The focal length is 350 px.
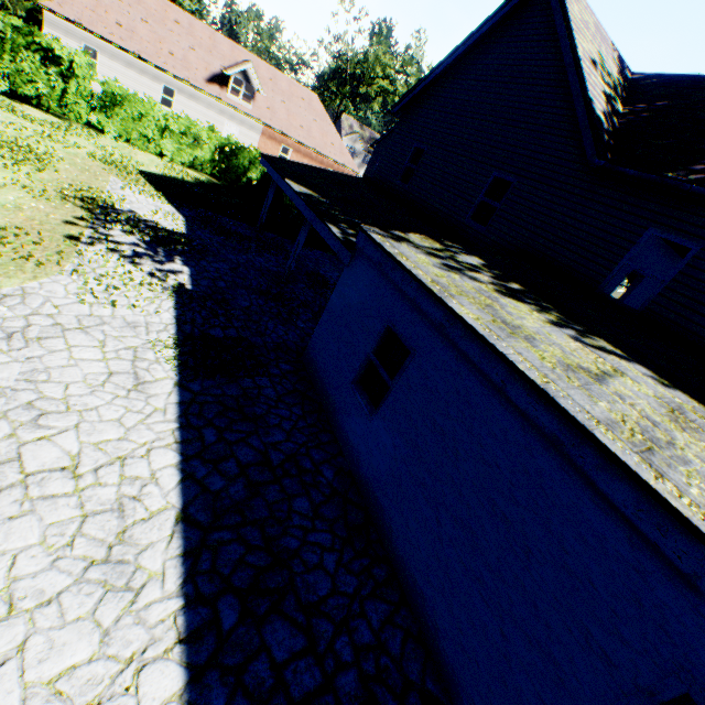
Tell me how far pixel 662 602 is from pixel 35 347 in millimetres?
8104

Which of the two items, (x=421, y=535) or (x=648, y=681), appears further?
(x=421, y=535)

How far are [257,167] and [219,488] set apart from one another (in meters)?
21.8

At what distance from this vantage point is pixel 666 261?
12.0 meters

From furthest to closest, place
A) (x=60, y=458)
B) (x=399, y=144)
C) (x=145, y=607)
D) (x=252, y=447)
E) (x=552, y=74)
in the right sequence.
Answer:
1. (x=399, y=144)
2. (x=552, y=74)
3. (x=252, y=447)
4. (x=60, y=458)
5. (x=145, y=607)

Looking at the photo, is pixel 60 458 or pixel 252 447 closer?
pixel 60 458

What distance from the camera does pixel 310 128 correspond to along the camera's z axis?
112ft

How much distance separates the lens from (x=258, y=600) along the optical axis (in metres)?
4.05

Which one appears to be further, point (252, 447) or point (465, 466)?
point (252, 447)

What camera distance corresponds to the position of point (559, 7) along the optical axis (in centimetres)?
952

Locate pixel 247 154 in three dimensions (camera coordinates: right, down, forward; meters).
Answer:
(-6.05, -11.37, 20.27)

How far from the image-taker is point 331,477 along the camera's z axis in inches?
238

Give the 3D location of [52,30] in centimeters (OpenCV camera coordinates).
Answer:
(-2028, -2177, 2381)

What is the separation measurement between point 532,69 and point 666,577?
13.0 m

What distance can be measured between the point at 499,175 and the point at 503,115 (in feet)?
6.64

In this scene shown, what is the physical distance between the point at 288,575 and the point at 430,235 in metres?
9.32

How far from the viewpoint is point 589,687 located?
10.1 feet

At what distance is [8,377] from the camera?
4.88m

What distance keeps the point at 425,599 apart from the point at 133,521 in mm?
3776

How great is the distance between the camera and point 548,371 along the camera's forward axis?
3996 millimetres

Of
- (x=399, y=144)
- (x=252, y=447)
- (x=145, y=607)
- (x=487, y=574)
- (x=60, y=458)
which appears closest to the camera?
(x=145, y=607)

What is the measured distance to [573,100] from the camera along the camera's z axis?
363 inches

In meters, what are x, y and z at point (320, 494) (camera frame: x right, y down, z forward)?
(-0.52, 2.27, 5.66)
